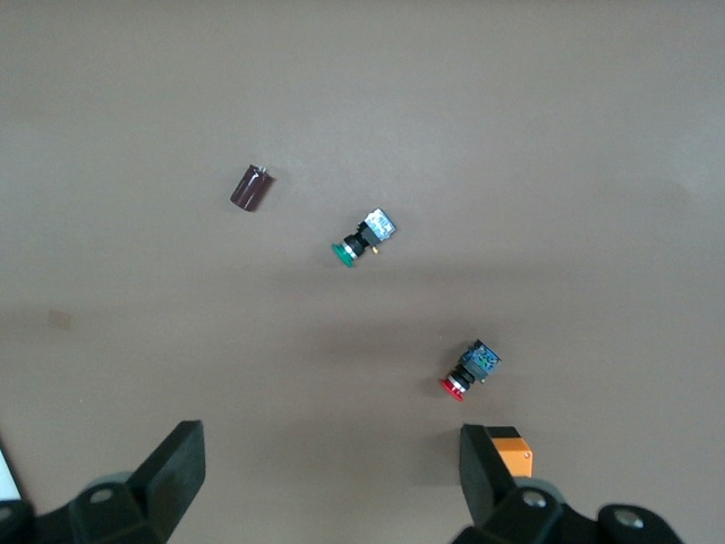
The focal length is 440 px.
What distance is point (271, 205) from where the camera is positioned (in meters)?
0.558

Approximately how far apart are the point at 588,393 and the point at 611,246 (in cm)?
20.2

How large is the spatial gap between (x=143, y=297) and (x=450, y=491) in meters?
0.500

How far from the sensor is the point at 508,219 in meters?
0.559

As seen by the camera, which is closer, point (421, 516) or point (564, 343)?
point (564, 343)

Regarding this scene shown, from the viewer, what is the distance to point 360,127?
0.542 m

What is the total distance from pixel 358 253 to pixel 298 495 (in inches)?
14.21

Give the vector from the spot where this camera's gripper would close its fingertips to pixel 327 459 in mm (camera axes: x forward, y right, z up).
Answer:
(448, -42, -200)

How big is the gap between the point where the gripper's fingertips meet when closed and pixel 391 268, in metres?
0.414

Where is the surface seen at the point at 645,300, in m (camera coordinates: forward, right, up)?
(0.575, 0.370, -0.036)

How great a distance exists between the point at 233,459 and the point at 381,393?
0.750ft

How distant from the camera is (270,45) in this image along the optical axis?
1.732ft

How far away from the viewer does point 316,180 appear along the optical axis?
55.3 cm

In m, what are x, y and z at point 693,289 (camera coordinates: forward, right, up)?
(0.572, 0.433, -0.021)

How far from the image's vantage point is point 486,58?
0.529m

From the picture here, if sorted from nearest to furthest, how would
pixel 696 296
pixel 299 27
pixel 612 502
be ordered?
pixel 299 27 → pixel 696 296 → pixel 612 502

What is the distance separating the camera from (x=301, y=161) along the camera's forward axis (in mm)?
549

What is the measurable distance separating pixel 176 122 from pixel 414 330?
40.1cm

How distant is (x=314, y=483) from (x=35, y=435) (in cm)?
39.6

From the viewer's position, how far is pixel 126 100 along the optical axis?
53.8 centimetres

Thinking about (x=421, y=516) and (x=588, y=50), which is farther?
(x=421, y=516)

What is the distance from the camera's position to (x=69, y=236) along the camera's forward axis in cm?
56.5

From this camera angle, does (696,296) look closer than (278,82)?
No

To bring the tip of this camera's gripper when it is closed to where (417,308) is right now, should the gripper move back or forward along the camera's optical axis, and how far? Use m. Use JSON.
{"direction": "forward", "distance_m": 0.414}

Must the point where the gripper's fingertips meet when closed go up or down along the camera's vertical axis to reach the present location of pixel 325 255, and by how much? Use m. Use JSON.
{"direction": "up", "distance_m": 0.083}

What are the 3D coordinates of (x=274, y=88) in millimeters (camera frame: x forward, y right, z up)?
(536, -111, 227)

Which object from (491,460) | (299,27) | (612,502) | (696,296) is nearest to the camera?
(491,460)
